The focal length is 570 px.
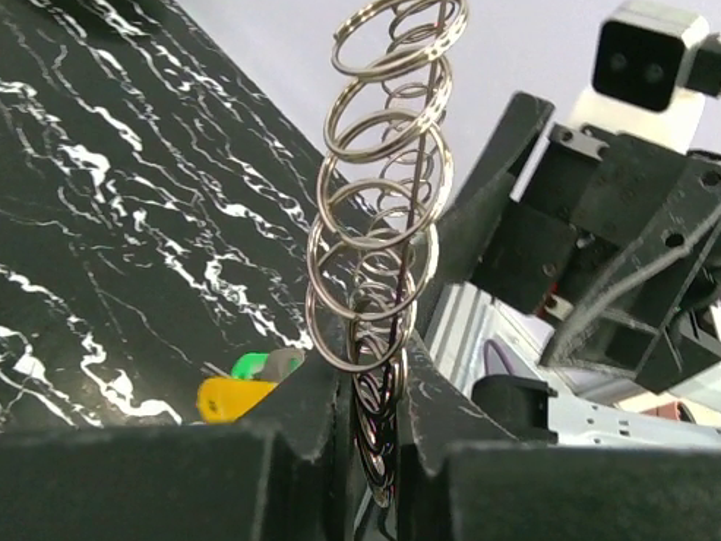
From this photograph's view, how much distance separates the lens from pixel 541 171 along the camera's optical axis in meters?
0.294

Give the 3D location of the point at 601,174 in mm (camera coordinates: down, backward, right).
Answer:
(-46, -267, 116)

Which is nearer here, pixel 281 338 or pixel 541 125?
pixel 541 125

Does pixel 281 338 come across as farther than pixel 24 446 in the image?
Yes

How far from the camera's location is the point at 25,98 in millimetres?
481

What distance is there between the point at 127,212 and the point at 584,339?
405 millimetres

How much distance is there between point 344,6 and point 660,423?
0.556m

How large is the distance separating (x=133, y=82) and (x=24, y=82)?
0.104 m

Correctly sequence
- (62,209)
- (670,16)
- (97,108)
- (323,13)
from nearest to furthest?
(670,16)
(62,209)
(97,108)
(323,13)

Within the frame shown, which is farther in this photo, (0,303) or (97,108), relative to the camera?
(97,108)

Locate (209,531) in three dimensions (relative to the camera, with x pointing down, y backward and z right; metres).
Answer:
(0.018, -0.040, -0.010)

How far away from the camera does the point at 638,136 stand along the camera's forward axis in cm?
26.0

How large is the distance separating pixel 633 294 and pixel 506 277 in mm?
64

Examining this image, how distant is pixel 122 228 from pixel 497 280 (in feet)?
1.104

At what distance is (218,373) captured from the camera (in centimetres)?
48.5

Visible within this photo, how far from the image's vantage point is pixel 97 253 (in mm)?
462

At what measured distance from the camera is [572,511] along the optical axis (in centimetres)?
3.4

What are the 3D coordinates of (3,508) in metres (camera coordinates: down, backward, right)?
(0.013, -0.033, -0.020)

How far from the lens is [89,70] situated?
21.22 inches

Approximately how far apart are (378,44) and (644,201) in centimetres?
49.0

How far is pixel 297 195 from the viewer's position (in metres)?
0.653

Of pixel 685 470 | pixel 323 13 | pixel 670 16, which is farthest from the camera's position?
pixel 323 13

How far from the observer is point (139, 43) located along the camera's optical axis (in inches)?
23.53
